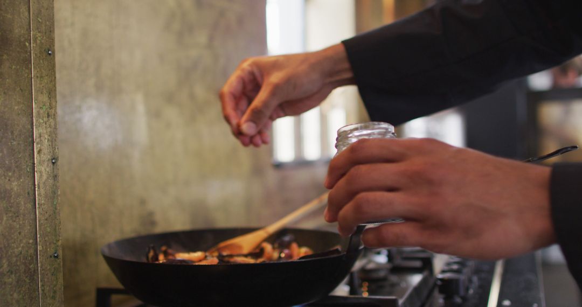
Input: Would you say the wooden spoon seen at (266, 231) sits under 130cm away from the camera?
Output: Yes.
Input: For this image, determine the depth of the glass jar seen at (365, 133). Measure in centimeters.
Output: It's roughly 65.6cm from the lens.
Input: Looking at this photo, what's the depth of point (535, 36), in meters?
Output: Close to 0.853m.
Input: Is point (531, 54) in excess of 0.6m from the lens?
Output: Yes.
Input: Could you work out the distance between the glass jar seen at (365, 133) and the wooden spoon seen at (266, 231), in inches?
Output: I'd say 12.9in.
